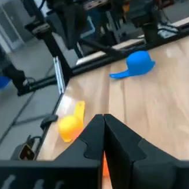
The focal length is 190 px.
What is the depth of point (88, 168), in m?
0.04
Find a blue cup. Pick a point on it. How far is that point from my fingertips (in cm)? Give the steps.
Where the fingertips would meet: pixel (101, 121), depth ~ 10.9 cm
Blue cup: pixel (138, 64), depth ~ 54.7 cm
Forward = object depth - fingertip depth = 54.7 - 10.9 = 43.8 cm
Right of the fingertips ~ 14.9 cm
Down from the fingertips ~ -8.9 cm
Distance = sqrt(forward**2 + right**2 + down**2) = sqrt(43.8**2 + 14.9**2 + (-8.9)**2) = 47.1 cm
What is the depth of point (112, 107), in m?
0.49
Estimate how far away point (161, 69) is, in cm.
52.8
